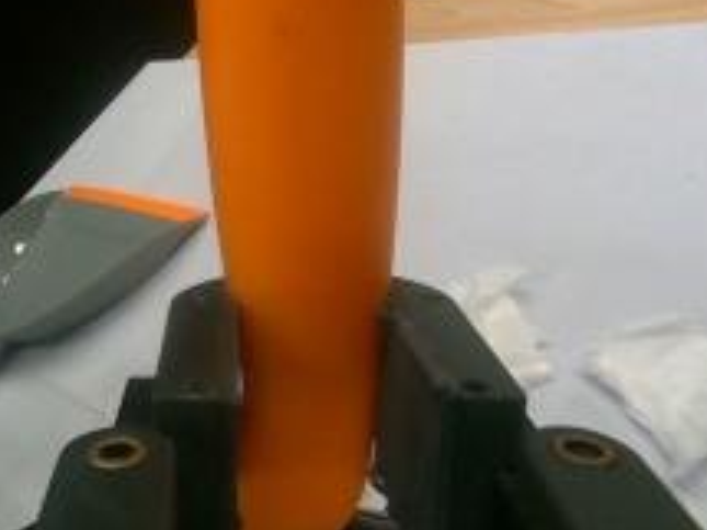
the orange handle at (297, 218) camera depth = 88 mm
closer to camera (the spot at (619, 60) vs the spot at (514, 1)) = the spot at (619, 60)
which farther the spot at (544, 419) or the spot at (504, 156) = the spot at (504, 156)
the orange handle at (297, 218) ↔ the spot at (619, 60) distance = 325 mm
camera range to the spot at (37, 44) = 800 mm
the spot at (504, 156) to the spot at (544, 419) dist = 146 mm
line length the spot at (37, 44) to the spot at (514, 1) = 577 mm
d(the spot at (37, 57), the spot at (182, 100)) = 353 mm
